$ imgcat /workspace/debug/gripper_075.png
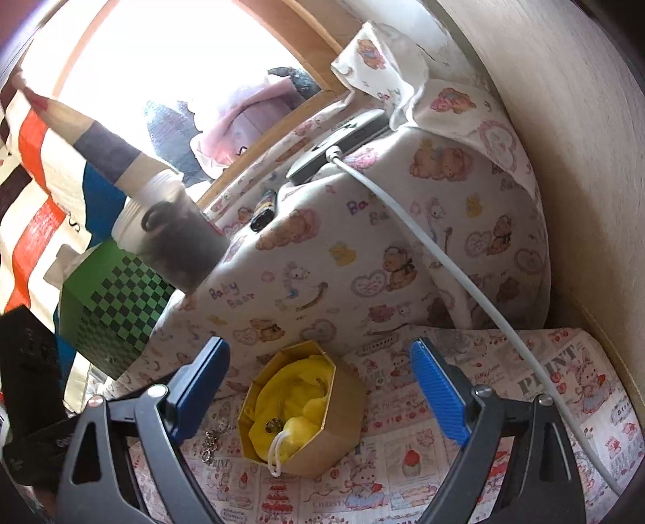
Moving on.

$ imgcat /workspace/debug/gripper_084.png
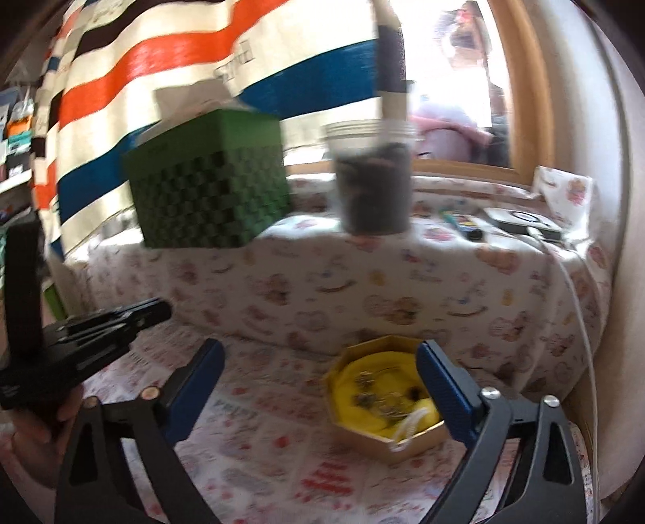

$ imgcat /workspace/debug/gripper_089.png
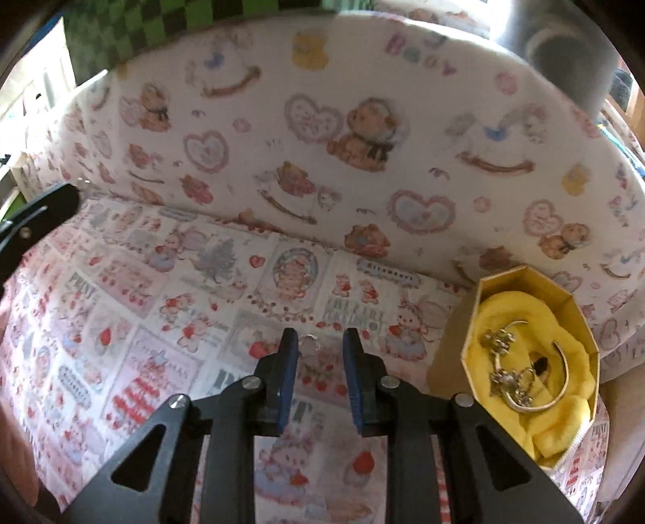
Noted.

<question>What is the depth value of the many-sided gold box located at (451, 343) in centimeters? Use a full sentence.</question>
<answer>In this image, the depth of the many-sided gold box located at (451, 343) is roughly 11.4 centimeters.</answer>
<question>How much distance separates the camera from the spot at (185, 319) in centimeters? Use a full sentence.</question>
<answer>The distance between the lens and the spot at (185, 319) is 13.3 centimeters.</answer>
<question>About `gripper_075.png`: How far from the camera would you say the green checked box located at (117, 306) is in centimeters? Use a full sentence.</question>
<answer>The green checked box located at (117, 306) sits 22.2 centimeters from the camera.</answer>
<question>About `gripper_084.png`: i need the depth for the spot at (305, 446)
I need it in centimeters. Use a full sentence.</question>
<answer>Along the camera's viewing axis, the spot at (305, 446) is 17.4 centimeters out.</answer>
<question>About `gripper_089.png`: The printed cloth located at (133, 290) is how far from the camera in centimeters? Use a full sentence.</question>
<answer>The printed cloth located at (133, 290) lies at roughly 13.8 centimeters from the camera.</answer>
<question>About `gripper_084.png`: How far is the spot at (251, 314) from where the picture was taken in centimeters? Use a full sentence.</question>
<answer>The image puts the spot at (251, 314) at a depth of 29.1 centimeters.</answer>
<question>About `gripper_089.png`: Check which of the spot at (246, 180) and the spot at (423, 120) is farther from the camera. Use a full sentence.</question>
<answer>For the spot at (246, 180) versus the spot at (423, 120), the deeper object is the spot at (246, 180).</answer>
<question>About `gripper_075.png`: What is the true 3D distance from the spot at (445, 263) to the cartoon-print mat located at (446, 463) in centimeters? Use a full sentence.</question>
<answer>As the crow flies, the spot at (445, 263) to the cartoon-print mat located at (446, 463) is 13.4 centimeters.</answer>
